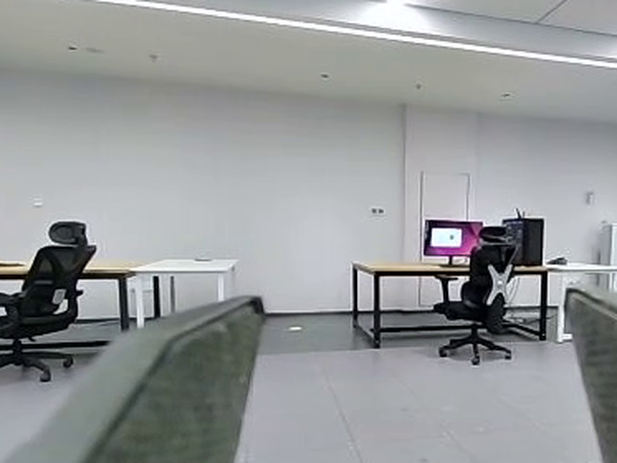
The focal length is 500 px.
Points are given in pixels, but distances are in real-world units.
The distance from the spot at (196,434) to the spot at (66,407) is 19 mm.
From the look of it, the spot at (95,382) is 66 mm from the camera.
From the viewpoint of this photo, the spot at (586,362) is 81 mm away.
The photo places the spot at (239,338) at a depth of 90 mm.
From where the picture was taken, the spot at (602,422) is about 76 mm away.
